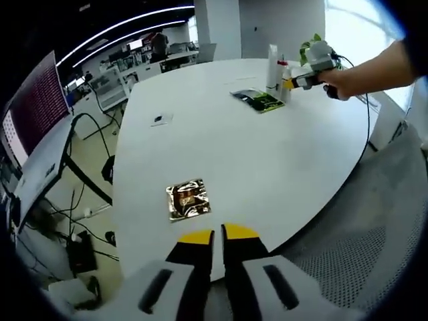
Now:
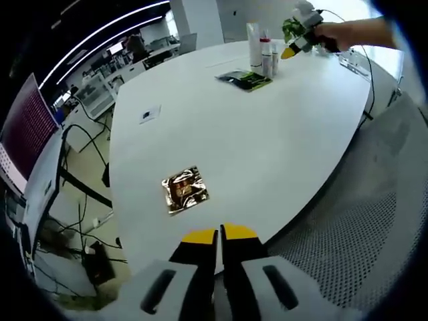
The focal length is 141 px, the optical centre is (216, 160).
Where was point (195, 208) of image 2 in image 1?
[196, 219]
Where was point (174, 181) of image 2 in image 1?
[179, 190]
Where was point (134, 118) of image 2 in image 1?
[145, 120]
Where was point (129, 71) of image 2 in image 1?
[145, 70]
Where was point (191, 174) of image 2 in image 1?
[196, 185]
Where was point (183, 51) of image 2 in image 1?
[201, 60]
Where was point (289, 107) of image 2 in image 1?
[297, 133]
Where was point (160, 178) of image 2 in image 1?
[165, 185]
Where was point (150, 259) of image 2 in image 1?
[144, 260]
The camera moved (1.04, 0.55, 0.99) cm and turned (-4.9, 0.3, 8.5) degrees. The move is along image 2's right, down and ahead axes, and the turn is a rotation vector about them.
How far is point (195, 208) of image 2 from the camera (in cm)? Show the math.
Same point in image 1: (196, 219)
Lens distortion: too large to triangulate
Estimated depth ≈ 18.8 cm
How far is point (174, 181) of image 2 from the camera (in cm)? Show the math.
Same point in image 1: (179, 190)
Lens distortion: small
With the camera's turn undone = (179, 190) rotated by (4.9, -0.3, -8.5) degrees = (183, 183)
Shift in x = 183 − 174 = 9 px, too small to triangulate
Estimated depth ≈ 21.9 cm
